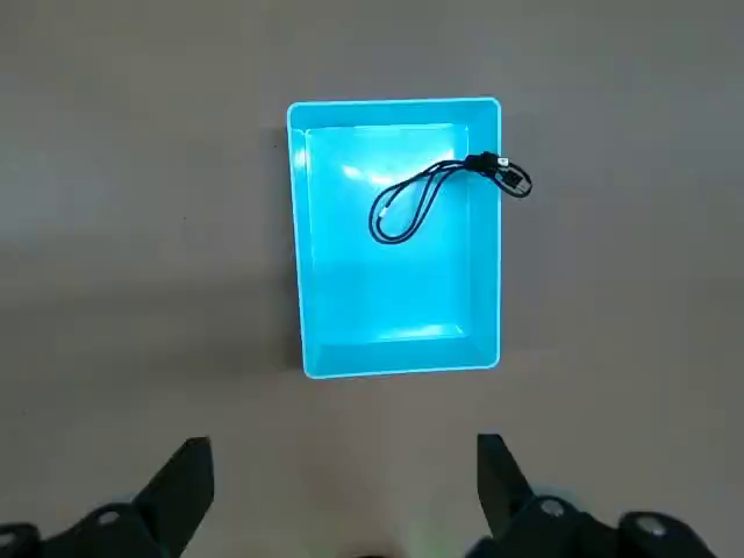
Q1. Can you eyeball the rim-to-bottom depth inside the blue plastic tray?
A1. 91 mm

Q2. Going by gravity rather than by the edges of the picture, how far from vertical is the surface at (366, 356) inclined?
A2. 5 deg

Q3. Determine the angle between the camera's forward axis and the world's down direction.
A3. 10 deg

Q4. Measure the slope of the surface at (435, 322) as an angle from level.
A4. 1 deg

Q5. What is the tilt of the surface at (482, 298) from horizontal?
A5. 85 deg

